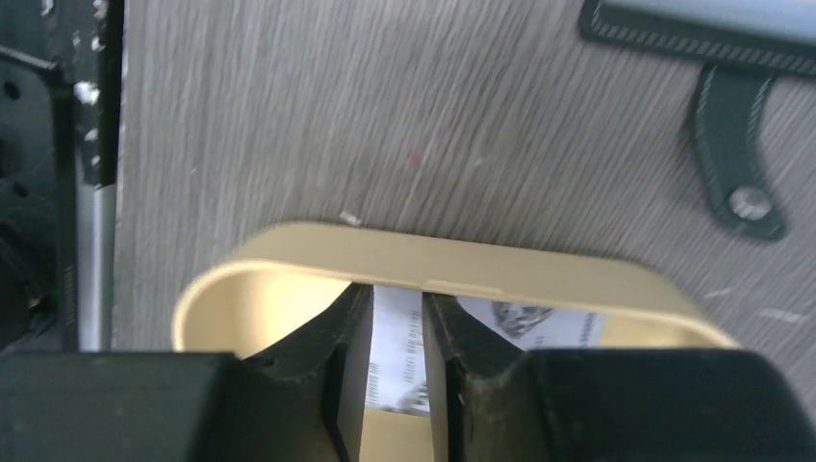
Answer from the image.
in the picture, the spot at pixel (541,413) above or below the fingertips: below
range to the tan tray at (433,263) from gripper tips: 21 mm
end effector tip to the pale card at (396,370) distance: 56 mm
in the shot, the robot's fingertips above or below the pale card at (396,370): above
